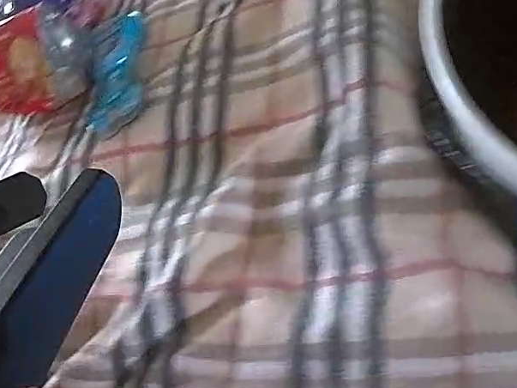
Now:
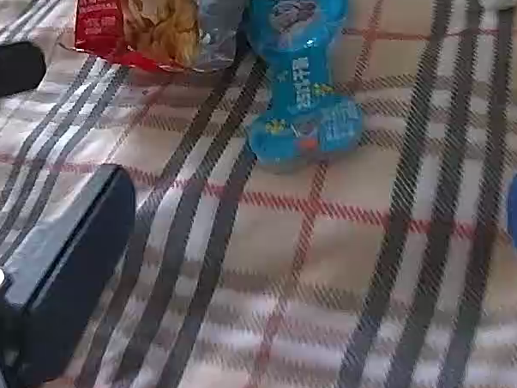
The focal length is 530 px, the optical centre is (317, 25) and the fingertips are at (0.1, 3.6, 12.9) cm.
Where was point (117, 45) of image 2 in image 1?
[20, 103]
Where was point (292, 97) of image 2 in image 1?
[109, 94]
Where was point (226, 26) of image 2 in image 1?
[76, 68]
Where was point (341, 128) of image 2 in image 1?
[131, 100]
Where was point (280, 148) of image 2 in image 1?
[103, 123]
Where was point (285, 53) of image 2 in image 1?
[106, 72]
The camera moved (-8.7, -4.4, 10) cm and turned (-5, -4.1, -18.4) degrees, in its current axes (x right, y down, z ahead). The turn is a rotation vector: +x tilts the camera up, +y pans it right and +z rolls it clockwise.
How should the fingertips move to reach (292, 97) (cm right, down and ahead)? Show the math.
Same point in image 1: (109, 94)
Lens distortion: too large to triangulate
Estimated depth ≈ 17.7 cm
Right of the camera = (x - centre x) · depth / focal length = (292 - 317) · 17.7 / 530 = -0.8 cm
Down from the camera = (y - centre y) · depth / focal length = (97 - 25) · 17.7 / 530 = 2.4 cm
From the fingertips = (right, down, depth) - fingertips = (-0.8, 2.4, 17.7) - (0.1, 3.6, 12.9) = (-0.9, -1.2, 4.8) cm
Between the fingers? no
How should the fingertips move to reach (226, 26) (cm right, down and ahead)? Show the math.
Same point in image 1: (76, 68)
Lens distortion: too large to triangulate
Estimated depth ≈ 19.7 cm
Right of the camera = (x - centre x) · depth / focal length = (226 - 317) · 19.7 / 530 = -3.4 cm
Down from the camera = (y - centre y) · depth / focal length = (26 - 25) · 19.7 / 530 = 0.0 cm
From the fingertips = (right, down, depth) - fingertips = (-3.4, 0.0, 19.7) - (0.1, 3.6, 12.9) = (-3.5, -3.6, 6.8) cm
Between the fingers? no
